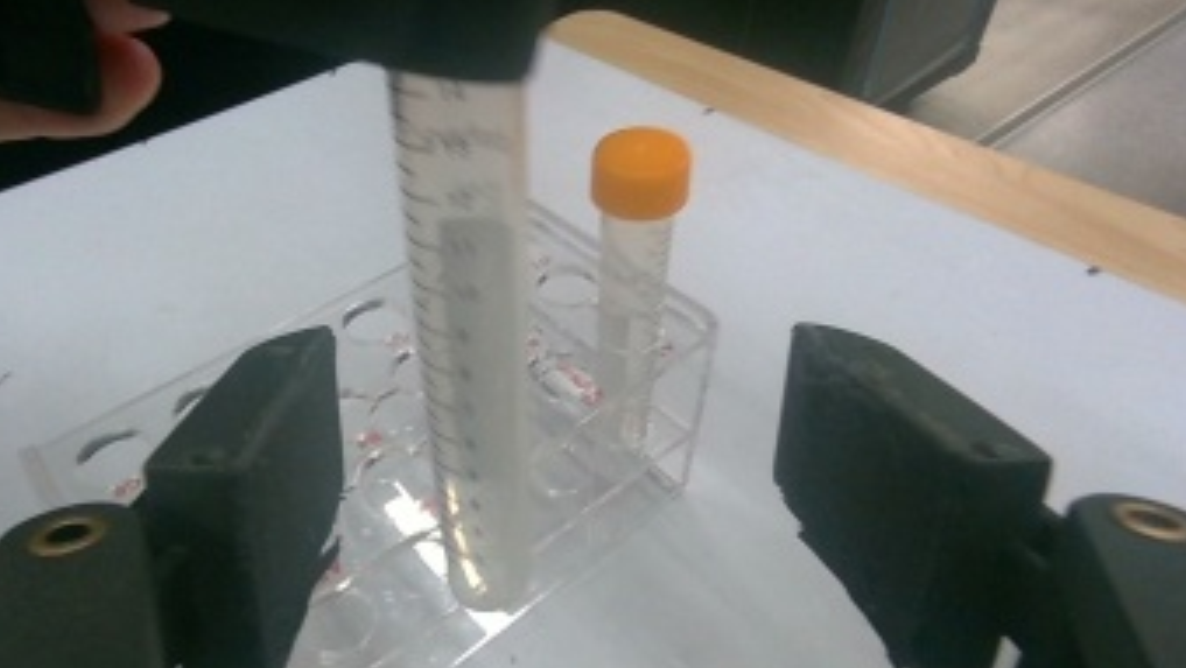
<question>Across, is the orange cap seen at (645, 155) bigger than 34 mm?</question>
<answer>No</answer>
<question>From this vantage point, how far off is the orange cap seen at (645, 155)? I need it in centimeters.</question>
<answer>15.9 cm</answer>
